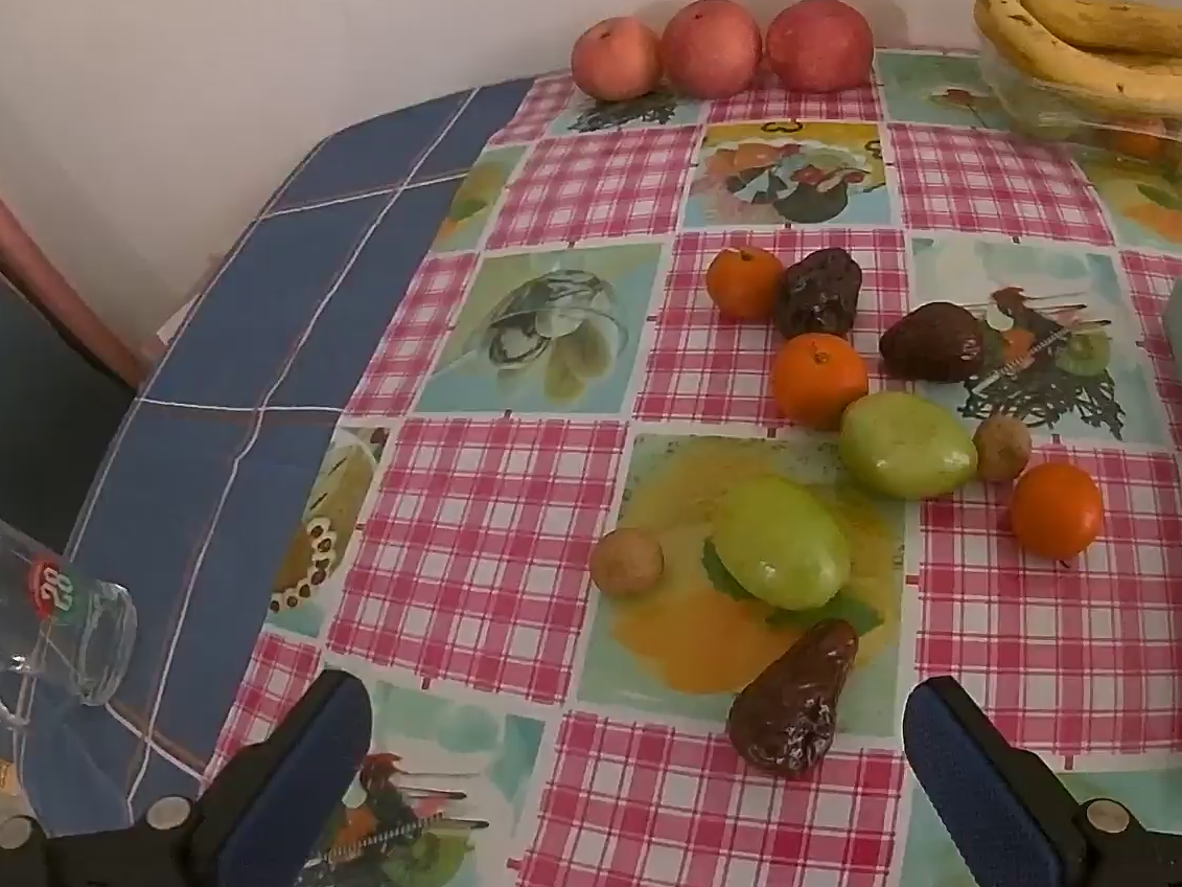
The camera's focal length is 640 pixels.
Set the gripper width for the small brown nut near [629, 561]: how wide is it?
My estimate is 2.7 cm.

Find the true width of the green fruit near [780, 542].
Roughly 5.0 cm.

how far is it the green fruit near [780, 542] to the wrinkled dark avocado near [780, 726]
Roughly 6.0 cm in a straight line.

